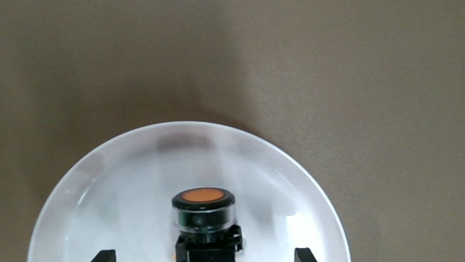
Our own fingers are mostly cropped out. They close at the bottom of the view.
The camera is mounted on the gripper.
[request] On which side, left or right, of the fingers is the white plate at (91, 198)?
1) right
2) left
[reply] 2
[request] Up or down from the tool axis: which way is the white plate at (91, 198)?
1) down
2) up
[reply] 2
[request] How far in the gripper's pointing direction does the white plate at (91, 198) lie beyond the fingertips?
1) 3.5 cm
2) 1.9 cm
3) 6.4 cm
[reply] 2
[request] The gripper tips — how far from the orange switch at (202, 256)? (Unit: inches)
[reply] 0.3 in
